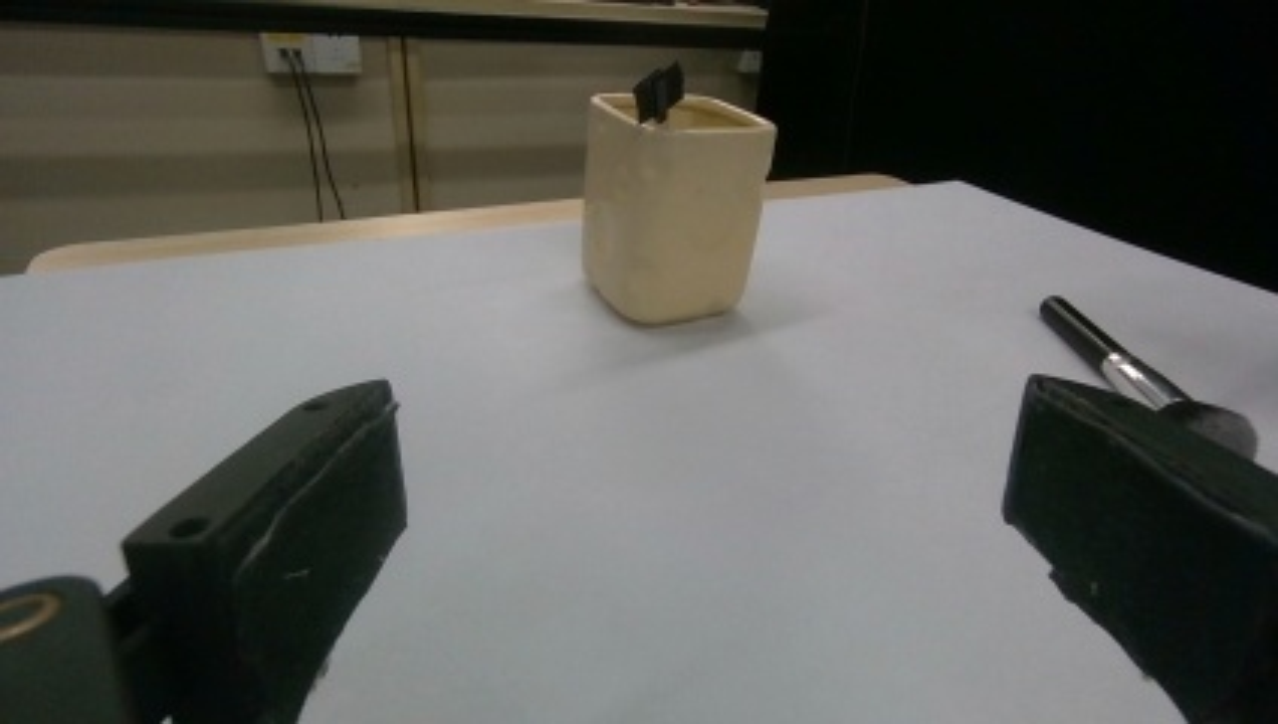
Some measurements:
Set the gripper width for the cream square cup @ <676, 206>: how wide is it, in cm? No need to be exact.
Close to 10 cm.

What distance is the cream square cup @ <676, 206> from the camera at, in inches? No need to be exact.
That's 13 in.

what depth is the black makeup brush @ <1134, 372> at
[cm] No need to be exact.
I'd estimate 34 cm.

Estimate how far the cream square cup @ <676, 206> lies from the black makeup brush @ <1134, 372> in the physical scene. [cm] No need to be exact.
26 cm or so.

